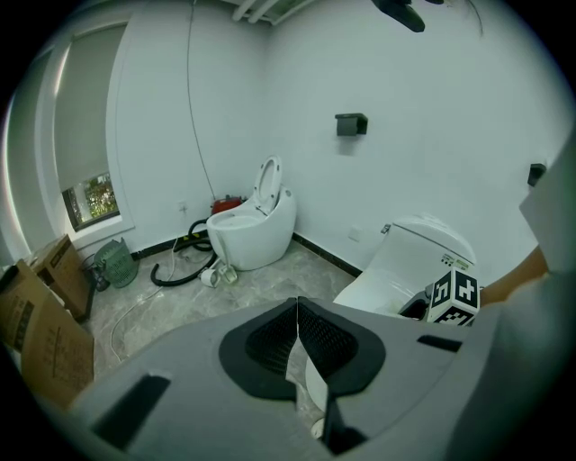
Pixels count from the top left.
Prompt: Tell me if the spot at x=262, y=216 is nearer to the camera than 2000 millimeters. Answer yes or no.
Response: Yes.

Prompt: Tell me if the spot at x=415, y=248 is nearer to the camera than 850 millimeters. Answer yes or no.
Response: Yes.

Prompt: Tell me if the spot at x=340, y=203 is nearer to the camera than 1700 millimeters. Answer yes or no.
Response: Yes.

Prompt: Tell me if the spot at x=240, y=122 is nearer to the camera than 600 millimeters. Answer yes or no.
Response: No.

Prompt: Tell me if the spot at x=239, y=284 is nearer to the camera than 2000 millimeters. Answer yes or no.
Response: Yes.

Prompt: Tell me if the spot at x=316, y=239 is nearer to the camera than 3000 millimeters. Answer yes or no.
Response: Yes.

